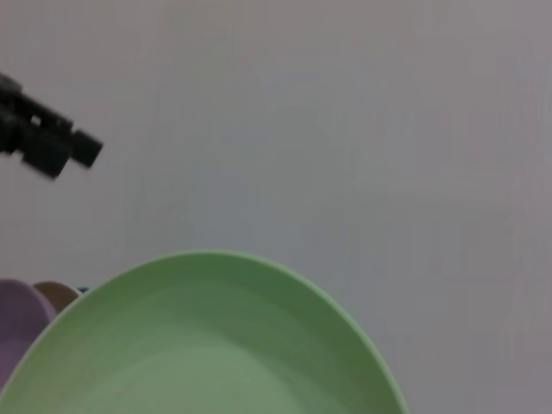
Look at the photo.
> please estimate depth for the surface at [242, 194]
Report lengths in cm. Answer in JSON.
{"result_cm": 55.2}
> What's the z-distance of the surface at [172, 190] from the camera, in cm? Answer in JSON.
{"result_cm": 58.4}
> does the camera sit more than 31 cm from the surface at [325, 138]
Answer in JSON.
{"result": true}
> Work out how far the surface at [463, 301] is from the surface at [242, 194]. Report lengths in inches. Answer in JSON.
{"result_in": 9.5}
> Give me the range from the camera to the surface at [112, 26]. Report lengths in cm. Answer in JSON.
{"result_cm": 64.3}
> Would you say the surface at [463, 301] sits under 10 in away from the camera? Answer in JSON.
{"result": false}
